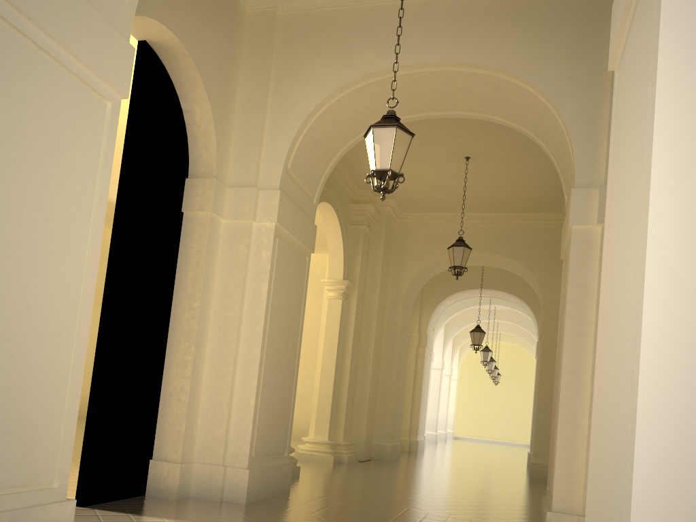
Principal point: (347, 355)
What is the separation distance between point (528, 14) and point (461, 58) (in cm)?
89

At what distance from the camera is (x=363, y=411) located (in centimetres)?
1480

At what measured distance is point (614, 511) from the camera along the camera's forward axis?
8.19ft

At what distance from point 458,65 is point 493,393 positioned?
115ft

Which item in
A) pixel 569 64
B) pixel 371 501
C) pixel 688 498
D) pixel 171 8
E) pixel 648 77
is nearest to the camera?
pixel 688 498

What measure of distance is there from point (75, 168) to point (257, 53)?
456 cm

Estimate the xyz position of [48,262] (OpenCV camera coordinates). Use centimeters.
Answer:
(-207, -64, 412)

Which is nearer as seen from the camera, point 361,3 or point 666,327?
point 666,327

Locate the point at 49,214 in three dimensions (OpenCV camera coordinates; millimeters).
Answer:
(-2053, -973, 4091)

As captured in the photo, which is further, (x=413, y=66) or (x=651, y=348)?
(x=413, y=66)

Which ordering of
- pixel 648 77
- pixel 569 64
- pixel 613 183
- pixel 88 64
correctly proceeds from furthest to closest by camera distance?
pixel 569 64
pixel 88 64
pixel 613 183
pixel 648 77

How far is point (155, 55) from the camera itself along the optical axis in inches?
269

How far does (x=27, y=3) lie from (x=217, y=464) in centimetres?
514

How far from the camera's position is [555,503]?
21.0 ft

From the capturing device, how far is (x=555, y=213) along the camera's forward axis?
1481 centimetres

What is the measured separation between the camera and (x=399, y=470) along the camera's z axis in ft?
44.5

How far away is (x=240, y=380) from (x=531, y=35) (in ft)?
17.8

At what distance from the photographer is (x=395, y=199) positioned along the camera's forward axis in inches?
589

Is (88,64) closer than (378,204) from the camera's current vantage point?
Yes

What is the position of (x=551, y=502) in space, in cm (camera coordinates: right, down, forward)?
(224, 162, 656)

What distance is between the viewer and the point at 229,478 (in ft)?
24.3

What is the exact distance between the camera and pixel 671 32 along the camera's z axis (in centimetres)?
228

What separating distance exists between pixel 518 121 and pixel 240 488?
6.07m
